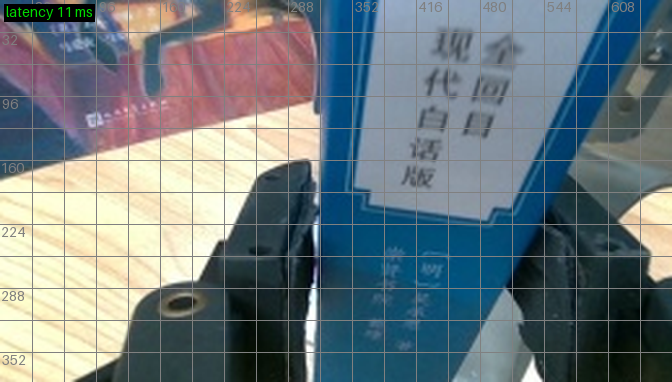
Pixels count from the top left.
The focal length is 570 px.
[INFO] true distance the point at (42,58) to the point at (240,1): 0.077 meters
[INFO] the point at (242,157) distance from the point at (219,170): 0.011 meters
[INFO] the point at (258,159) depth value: 0.235 meters
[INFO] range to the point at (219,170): 0.231 meters
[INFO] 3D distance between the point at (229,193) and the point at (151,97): 0.052 meters
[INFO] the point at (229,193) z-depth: 0.223 meters
